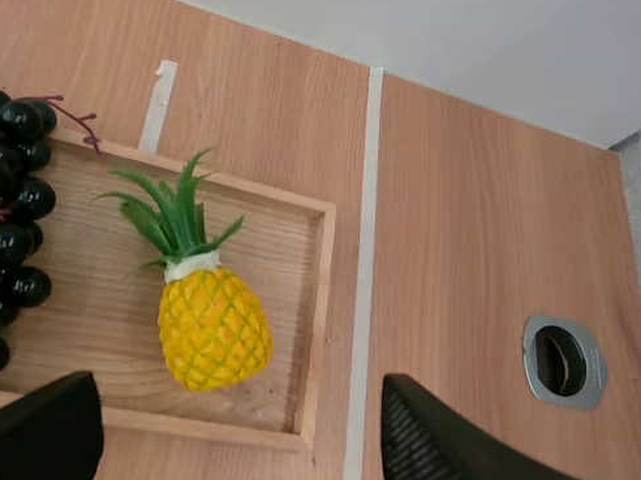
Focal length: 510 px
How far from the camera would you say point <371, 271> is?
Roughly 37 cm.

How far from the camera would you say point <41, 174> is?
Roughly 30 cm.

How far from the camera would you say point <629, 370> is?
Roughly 43 cm.

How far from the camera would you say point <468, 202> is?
Roughly 43 cm.

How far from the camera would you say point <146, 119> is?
Roughly 35 cm.

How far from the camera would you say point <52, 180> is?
Roughly 30 cm.

